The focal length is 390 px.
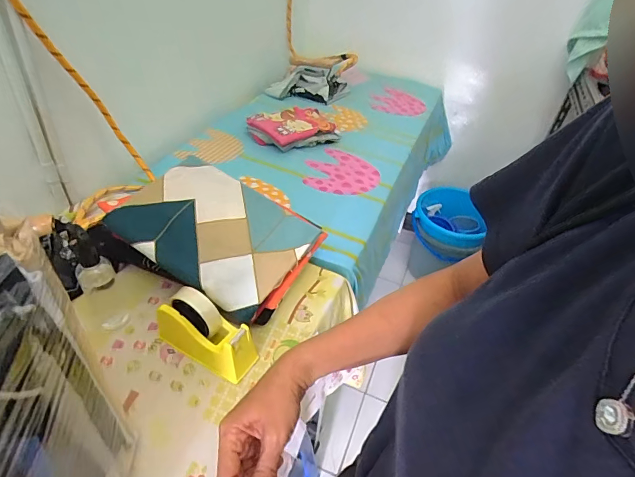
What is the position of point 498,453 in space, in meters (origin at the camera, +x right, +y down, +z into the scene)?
(0.087, 0.104, 0.190)

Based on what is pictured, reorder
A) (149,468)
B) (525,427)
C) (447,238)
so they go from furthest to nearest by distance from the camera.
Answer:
1. (447,238)
2. (149,468)
3. (525,427)

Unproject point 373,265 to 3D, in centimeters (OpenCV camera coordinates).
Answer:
(17.0, 8.1, 119.6)

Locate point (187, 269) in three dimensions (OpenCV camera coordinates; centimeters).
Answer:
(-23.0, 5.4, 69.9)

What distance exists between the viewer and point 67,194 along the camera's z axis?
87.0 cm

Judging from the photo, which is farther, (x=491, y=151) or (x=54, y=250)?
(x=491, y=151)

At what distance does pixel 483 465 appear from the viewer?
0.635ft

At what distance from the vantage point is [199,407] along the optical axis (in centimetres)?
55.9

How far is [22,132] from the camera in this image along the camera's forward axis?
76.8cm

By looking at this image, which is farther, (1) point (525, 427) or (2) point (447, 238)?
(2) point (447, 238)

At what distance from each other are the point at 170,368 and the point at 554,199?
563mm

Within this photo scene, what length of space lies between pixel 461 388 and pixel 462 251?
1587 mm

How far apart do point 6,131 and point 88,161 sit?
14.9 centimetres

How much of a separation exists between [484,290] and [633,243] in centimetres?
9.5

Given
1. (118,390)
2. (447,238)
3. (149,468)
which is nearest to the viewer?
(149,468)

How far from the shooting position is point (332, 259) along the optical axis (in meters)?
0.840

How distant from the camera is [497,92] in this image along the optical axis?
74.90 inches

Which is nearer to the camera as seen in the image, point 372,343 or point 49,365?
point 49,365

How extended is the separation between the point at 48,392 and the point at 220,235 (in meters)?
0.377

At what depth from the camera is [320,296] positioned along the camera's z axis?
0.753m

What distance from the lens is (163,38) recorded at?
1019 mm

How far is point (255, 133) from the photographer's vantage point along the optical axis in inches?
46.58

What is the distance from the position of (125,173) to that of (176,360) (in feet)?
1.699
